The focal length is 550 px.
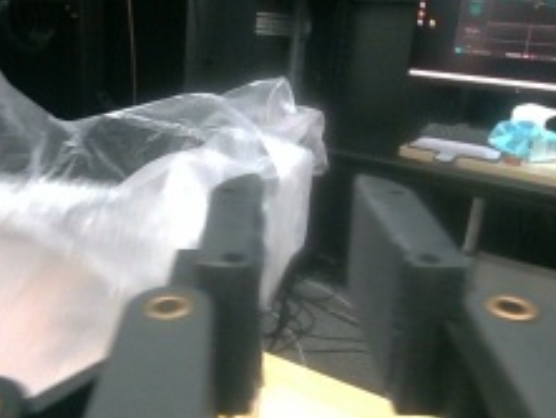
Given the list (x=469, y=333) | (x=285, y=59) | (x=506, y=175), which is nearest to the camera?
(x=469, y=333)

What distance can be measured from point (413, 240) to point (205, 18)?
1.692 m

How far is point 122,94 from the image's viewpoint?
5.186 ft

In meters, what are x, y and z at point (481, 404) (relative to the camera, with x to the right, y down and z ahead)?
(0.025, 0.024, 0.069)

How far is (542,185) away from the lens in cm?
105.3

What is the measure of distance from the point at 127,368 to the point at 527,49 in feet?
5.322

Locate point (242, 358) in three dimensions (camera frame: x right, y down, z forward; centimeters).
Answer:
(-0.5, 2.1, 7.8)

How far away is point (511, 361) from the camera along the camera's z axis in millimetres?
61

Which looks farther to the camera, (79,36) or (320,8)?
(320,8)

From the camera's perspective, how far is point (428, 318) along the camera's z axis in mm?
77

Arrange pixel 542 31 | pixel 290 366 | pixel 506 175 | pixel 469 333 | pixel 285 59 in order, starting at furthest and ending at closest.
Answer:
pixel 285 59
pixel 542 31
pixel 506 175
pixel 290 366
pixel 469 333

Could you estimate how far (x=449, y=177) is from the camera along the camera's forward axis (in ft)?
3.485

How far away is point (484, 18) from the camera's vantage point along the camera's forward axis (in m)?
1.502

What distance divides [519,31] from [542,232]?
55.7cm

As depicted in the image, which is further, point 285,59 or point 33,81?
point 285,59

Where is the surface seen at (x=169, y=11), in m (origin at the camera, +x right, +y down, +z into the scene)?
(-0.303, -0.551, 1.512)

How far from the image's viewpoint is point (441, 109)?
192.6cm

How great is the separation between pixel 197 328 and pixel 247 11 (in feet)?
5.605

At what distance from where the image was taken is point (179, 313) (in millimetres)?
70

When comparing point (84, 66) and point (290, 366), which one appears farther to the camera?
point (84, 66)

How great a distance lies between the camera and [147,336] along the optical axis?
0.065 metres

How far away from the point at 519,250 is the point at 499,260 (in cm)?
6.5

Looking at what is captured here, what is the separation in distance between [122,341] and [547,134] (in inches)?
51.69
